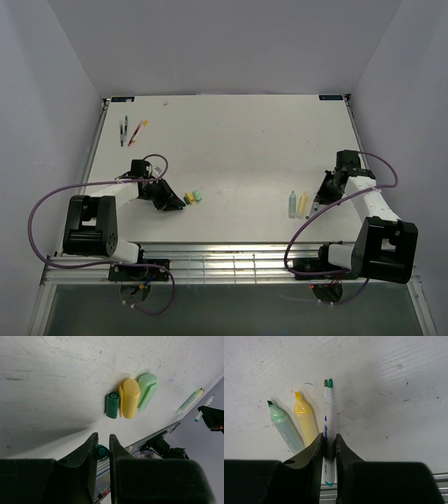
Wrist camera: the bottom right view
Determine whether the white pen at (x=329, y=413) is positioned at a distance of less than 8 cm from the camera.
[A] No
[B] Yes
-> A
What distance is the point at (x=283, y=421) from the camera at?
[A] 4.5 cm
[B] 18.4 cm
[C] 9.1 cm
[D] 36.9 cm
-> B
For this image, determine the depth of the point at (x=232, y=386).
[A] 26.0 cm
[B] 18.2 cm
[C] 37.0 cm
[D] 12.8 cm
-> B
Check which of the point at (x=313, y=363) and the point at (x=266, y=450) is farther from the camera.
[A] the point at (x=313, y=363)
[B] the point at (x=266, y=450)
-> B
